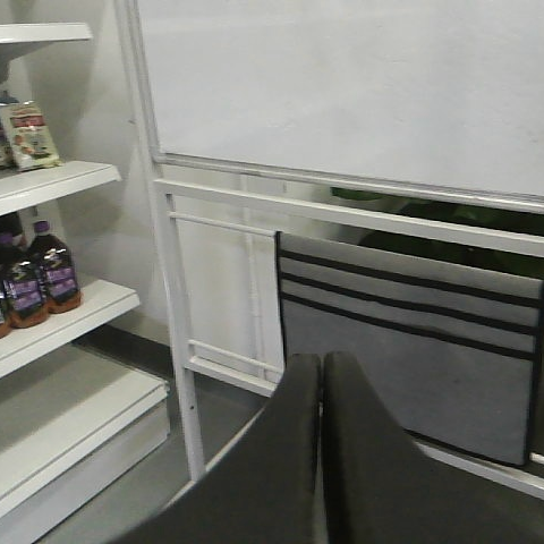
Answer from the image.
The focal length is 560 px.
What's the physical length of the snack packet near x=22, y=119? Round it. About 15 cm
